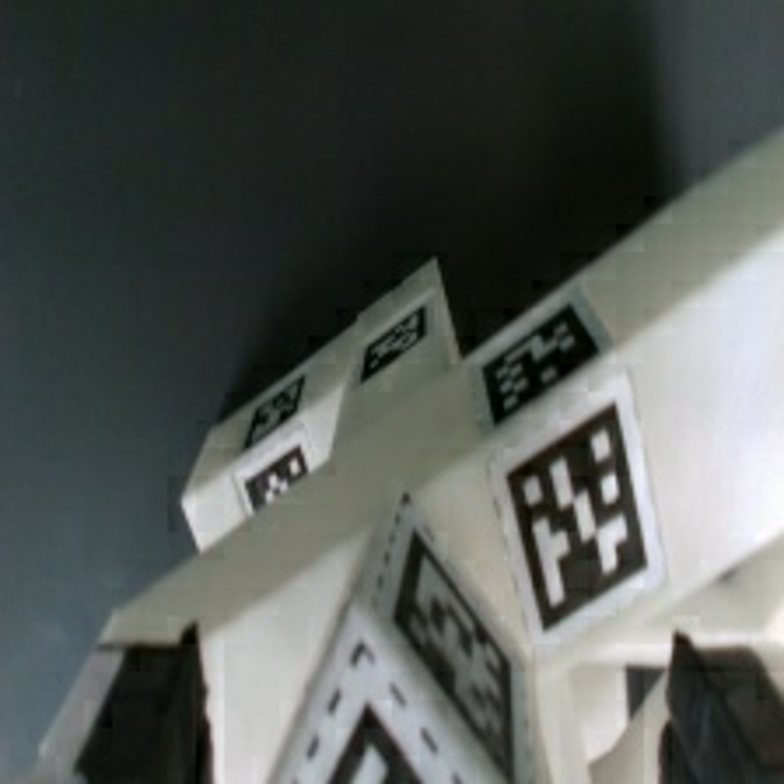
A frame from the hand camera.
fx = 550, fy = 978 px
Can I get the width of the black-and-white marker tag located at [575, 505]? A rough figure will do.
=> Approximately 26 mm
